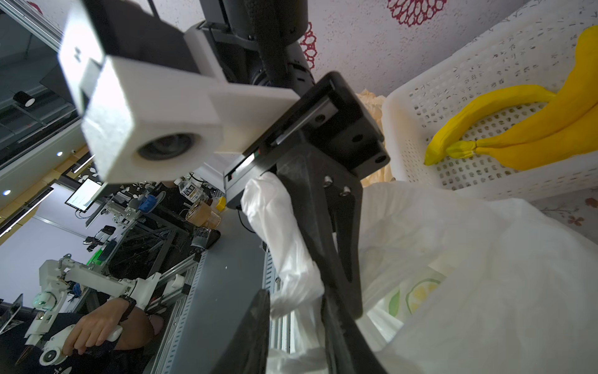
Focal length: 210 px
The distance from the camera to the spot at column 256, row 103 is ten centimetres.
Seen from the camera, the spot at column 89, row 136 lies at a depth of seven centimetres.
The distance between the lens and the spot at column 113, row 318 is sixty-nine centimetres.
